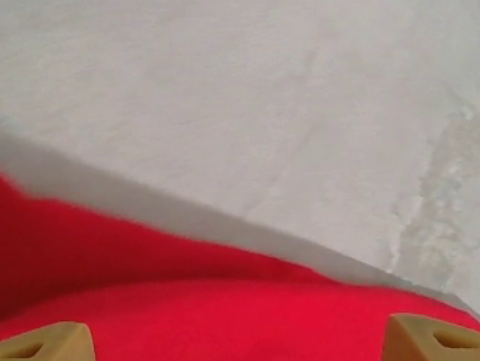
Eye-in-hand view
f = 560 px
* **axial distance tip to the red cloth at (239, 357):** 0.107 m
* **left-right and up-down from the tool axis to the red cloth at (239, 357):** 0.003 m to the right, then 0.120 m down
